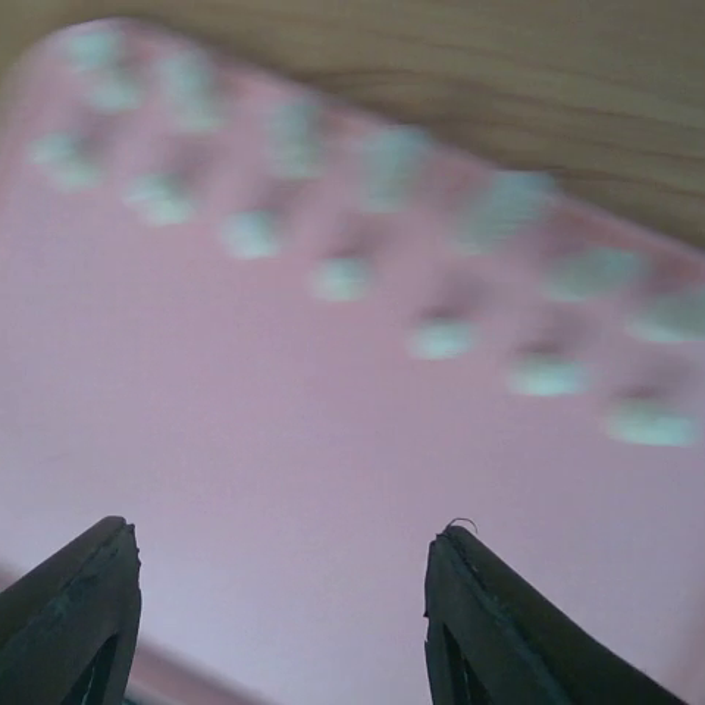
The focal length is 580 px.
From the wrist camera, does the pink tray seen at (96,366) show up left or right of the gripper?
left

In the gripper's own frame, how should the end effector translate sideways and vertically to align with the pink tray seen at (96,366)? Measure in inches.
left by 2.9, down by 1.1

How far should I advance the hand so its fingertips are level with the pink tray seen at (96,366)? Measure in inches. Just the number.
4.8

